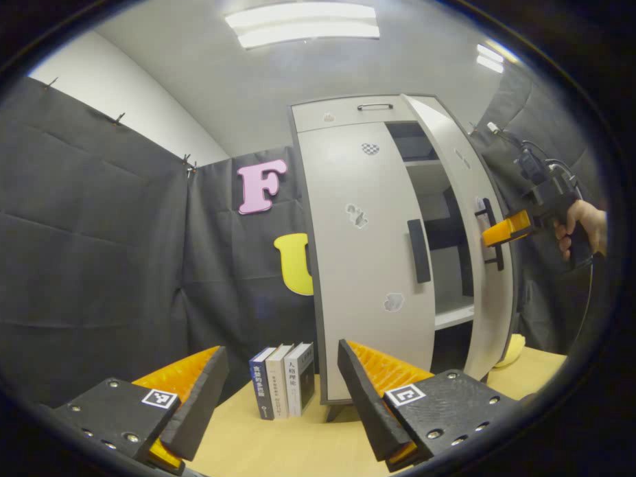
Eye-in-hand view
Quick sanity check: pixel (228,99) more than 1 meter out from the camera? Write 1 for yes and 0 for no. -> 1
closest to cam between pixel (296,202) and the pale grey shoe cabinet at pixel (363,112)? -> pale grey shoe cabinet at pixel (363,112)
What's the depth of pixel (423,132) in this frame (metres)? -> 0.647
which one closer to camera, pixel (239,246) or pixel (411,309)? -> pixel (411,309)
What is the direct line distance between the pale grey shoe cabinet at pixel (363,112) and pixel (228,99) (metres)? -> 2.079
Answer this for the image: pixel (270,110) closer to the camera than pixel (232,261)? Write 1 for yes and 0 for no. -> 0
